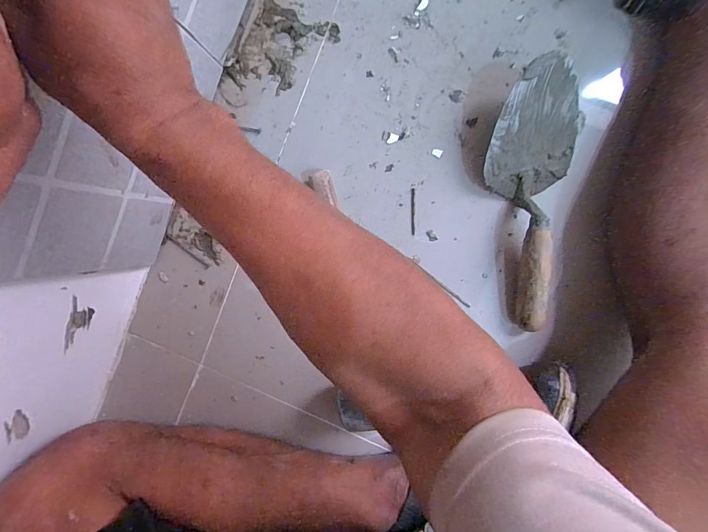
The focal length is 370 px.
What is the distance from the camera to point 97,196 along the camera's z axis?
33.2 centimetres

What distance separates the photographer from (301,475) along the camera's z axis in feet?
1.324

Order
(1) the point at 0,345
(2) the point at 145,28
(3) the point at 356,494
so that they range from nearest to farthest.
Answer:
(2) the point at 145,28 → (1) the point at 0,345 → (3) the point at 356,494

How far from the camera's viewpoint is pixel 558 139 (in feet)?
1.236

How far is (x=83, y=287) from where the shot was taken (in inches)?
14.90

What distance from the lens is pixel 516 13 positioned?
39.4 centimetres

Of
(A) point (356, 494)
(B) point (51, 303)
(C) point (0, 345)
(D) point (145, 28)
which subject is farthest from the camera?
(A) point (356, 494)

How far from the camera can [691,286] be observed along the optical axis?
0.302 m

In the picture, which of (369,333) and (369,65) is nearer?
(369,333)

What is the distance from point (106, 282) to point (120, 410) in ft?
0.595

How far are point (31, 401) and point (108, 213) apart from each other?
8.43 inches

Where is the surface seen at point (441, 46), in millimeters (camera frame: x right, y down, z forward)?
(97, -243, 406)

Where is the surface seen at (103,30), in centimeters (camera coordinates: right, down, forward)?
(-11.6, -10.9, 16.9)

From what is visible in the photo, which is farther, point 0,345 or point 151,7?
point 0,345

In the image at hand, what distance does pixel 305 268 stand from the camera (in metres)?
0.209

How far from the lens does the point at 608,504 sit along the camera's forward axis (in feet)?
0.504

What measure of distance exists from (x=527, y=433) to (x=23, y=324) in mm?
412

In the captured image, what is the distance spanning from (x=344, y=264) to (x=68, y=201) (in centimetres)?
25.6

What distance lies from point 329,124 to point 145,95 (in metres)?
0.260

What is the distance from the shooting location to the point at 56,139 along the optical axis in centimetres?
27.5

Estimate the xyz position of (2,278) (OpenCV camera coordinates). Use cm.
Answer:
(-27.0, 0.9, 28.1)

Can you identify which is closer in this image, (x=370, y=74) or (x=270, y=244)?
(x=270, y=244)

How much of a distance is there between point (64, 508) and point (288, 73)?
0.493 meters
